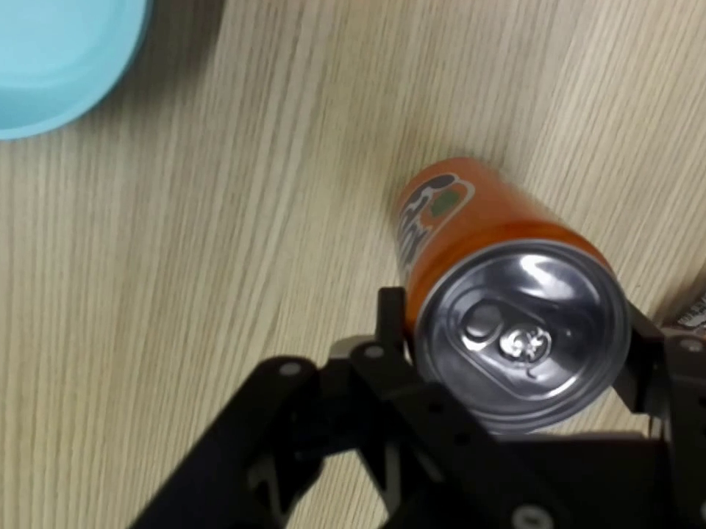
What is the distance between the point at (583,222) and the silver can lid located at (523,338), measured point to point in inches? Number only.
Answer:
4.9
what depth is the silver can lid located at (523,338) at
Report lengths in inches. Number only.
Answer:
5.3
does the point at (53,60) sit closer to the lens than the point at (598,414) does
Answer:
Yes
